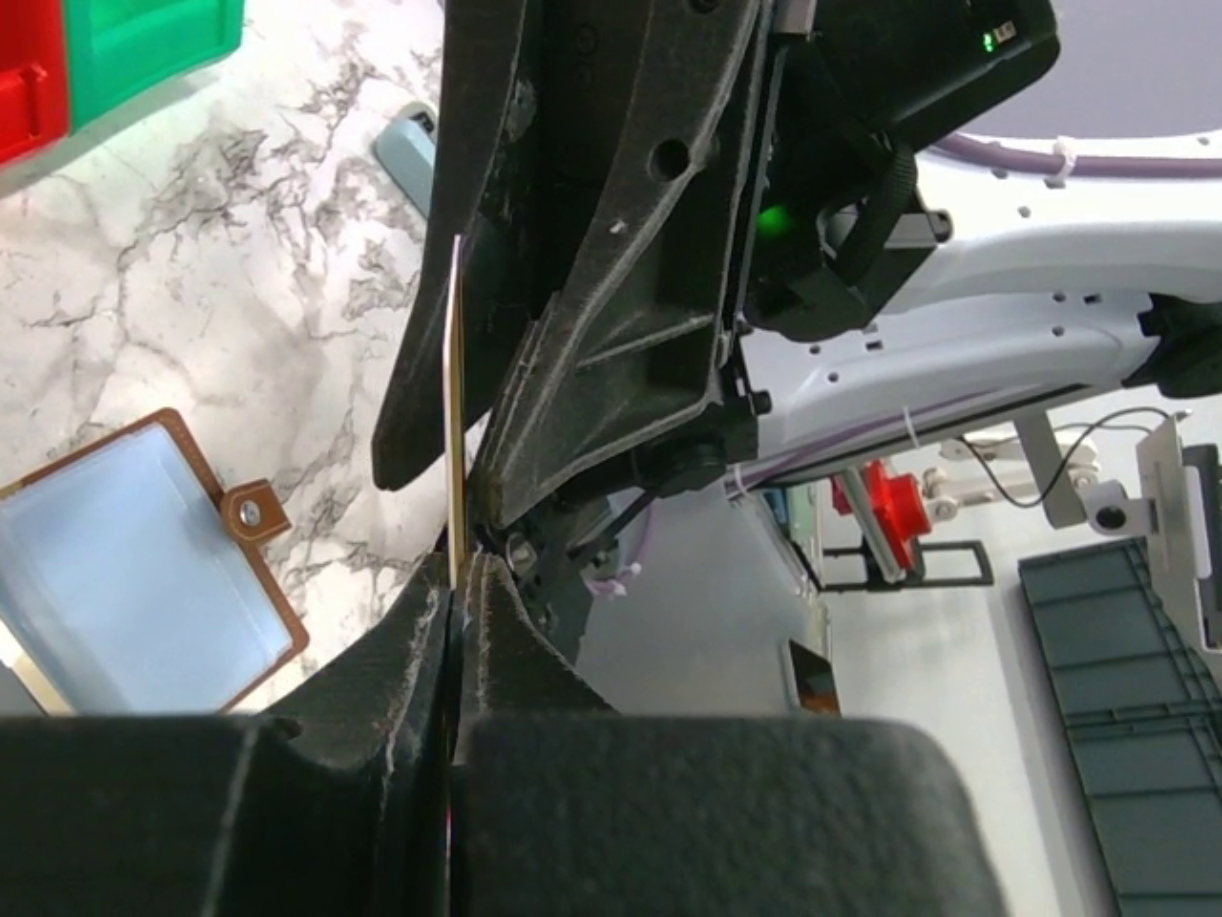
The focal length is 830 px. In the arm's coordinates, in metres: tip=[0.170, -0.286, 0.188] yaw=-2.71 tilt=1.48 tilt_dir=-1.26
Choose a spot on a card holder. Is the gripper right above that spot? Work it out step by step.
Card holder: pixel (83, 600)
Going straight down, the gripper lands at: (3, 729)
Gap right in the image ≈ 0.007 m
Gap up in the image ≈ 0.039 m
Image right, in the arm's axes = (cos(yaw), sin(yaw)) = (cos(-2.71), sin(-2.71)) = (-0.908, -0.418)
Image up, in the arm's axes = (-sin(yaw), cos(yaw)) = (0.418, -0.908)
Move = gap right × image right + gap up × image up = 0.007 × (-0.908, -0.418) + 0.039 × (0.418, -0.908) = (0.010, -0.038) m
Target = tip + move = (0.170, -0.286) + (0.010, -0.038) = (0.180, -0.324) m
Distance to move = √(0.010² + (-0.038)²) = 0.039 m
Lined up (within 0.02 m)? 0.039 ≥ 0.02, so no
